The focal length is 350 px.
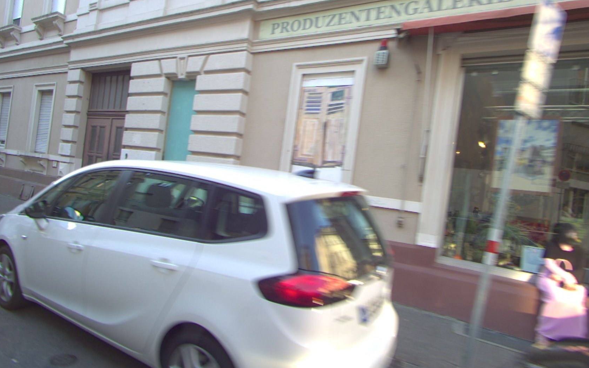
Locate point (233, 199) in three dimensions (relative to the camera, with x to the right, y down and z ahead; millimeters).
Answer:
(-399, 97, 2223)

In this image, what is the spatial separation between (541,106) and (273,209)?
8.66 feet

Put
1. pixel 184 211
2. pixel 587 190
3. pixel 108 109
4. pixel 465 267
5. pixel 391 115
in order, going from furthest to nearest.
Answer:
pixel 587 190, pixel 108 109, pixel 391 115, pixel 465 267, pixel 184 211

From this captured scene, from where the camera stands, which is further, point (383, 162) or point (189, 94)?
point (189, 94)

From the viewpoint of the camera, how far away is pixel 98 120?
9.51m

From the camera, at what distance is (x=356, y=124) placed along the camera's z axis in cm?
572

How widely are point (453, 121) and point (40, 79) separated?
40.1 ft

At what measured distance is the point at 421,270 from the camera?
503cm

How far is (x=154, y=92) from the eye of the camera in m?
7.94

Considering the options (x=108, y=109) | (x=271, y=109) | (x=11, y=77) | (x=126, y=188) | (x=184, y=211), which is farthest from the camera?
(x=11, y=77)

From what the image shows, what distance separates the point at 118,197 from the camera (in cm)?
267

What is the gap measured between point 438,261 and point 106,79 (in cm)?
945

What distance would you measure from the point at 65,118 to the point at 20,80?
377 centimetres

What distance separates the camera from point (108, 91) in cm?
995

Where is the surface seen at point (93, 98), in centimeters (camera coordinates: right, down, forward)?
(-584, -240, 987)

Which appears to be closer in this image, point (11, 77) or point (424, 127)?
point (424, 127)

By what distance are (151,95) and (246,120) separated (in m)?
2.78

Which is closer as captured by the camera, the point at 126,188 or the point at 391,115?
the point at 126,188

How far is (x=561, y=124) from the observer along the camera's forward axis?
5.02 m

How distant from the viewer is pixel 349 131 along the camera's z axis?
5.85 m

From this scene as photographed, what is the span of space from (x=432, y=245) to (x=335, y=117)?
2.52 metres

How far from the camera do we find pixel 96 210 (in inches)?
121

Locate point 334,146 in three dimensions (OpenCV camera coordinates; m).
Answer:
(0.68, -0.61, 6.00)
